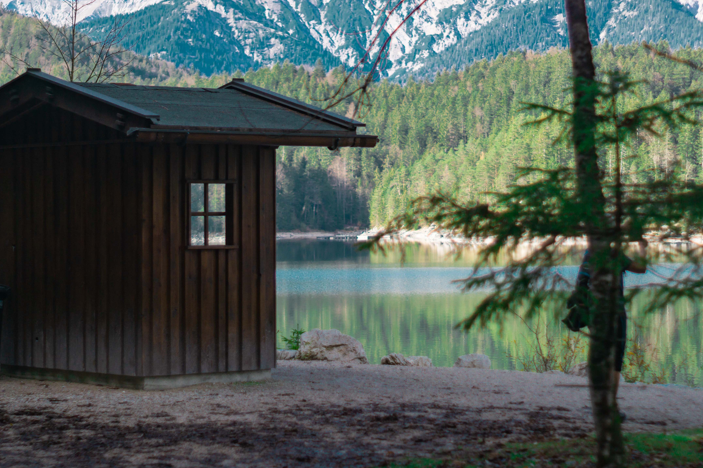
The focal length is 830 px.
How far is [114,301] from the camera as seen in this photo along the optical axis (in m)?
8.96

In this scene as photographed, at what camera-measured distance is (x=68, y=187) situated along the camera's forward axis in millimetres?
9343

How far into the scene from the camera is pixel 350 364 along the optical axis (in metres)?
12.1

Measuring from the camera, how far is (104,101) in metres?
8.27

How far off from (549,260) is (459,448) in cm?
293

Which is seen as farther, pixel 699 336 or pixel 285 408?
pixel 699 336

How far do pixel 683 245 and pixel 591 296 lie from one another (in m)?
0.46

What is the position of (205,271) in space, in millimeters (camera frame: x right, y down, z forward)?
(-1601, 413, 9069)

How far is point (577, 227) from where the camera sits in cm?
349

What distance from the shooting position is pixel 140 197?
871 cm

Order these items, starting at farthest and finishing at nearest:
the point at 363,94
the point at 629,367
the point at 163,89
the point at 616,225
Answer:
the point at 629,367
the point at 163,89
the point at 363,94
the point at 616,225

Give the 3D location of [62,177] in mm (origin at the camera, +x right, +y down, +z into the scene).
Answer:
(-3281, -641, 9397)

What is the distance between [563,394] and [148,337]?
180 inches

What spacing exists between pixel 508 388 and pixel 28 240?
232 inches

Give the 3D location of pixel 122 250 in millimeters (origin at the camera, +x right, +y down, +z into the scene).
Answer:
(-2449, 175, 8873)

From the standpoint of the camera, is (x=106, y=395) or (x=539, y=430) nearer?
(x=539, y=430)

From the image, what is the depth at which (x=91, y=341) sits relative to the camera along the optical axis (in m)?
9.17

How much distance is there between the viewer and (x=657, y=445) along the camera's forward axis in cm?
599

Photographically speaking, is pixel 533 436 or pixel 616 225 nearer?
pixel 616 225

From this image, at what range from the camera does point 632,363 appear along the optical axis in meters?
13.2

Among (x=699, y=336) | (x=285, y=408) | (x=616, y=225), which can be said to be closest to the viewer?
(x=616, y=225)

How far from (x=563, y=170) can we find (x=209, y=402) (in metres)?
5.48

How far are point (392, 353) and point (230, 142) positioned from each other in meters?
8.77
